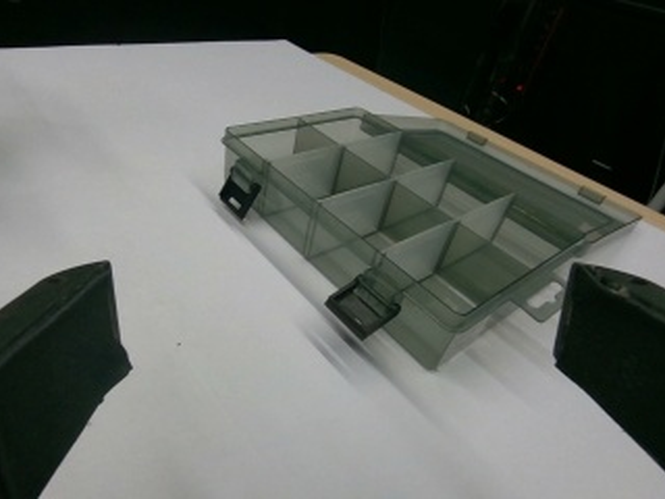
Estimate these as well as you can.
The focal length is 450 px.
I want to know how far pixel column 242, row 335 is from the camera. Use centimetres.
roughly 21.5 centimetres

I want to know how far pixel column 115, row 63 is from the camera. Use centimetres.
roughly 46.3 centimetres

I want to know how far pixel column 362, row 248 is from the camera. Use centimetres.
roughly 22.3 centimetres

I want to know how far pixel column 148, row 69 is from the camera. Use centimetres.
roughly 46.6 centimetres

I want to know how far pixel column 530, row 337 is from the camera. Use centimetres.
roughly 25.4 centimetres

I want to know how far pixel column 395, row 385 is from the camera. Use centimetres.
roughly 21.0 centimetres

